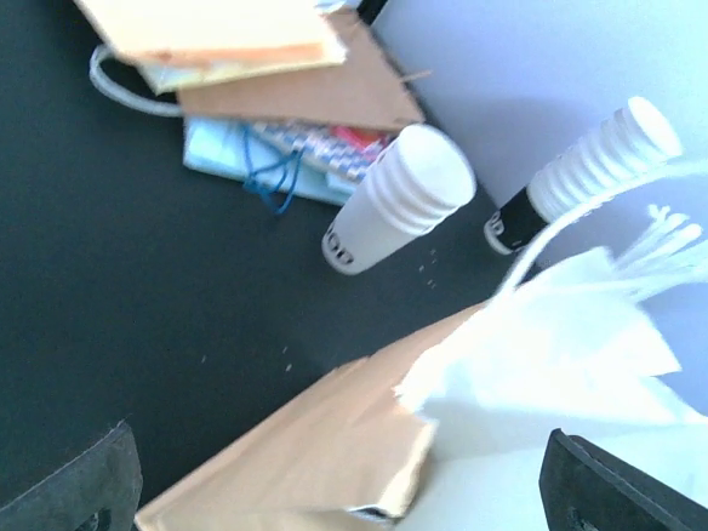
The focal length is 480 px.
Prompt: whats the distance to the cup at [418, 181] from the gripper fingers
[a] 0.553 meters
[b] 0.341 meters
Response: b

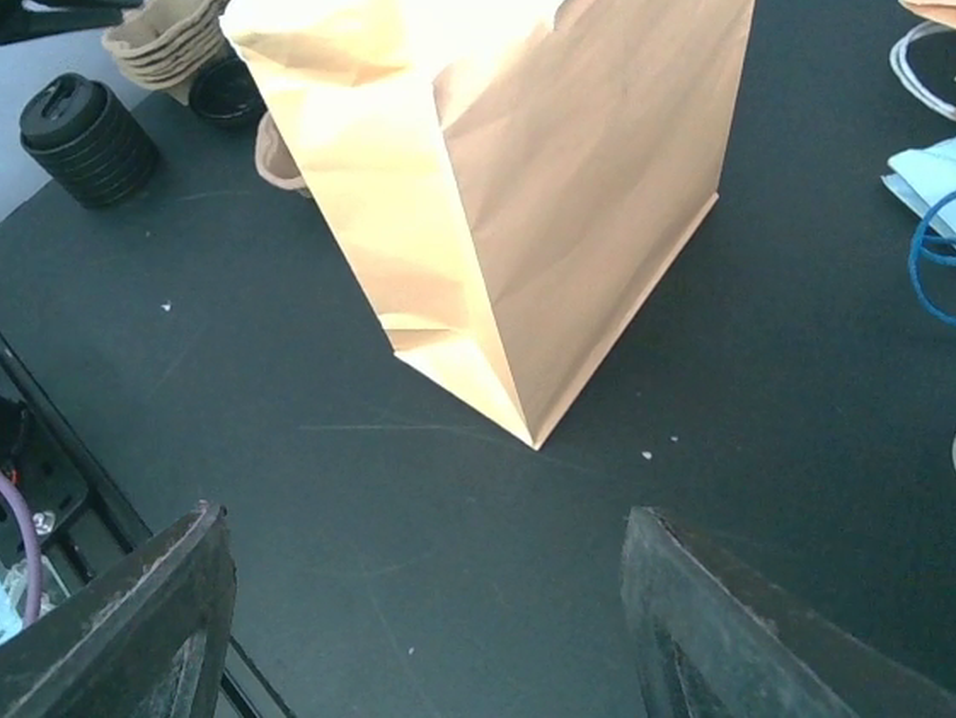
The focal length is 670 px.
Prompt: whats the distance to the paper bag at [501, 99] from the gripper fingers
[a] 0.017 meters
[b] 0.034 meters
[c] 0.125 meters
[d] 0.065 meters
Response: c

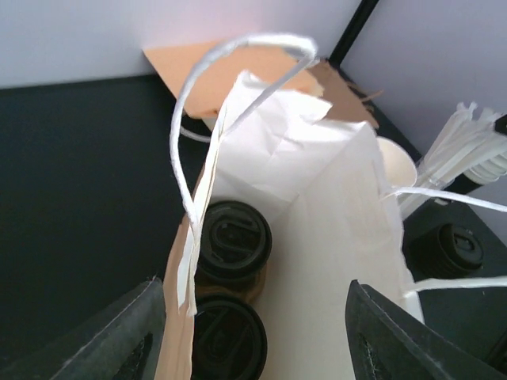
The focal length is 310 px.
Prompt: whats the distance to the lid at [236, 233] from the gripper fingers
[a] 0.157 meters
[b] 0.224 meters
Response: b

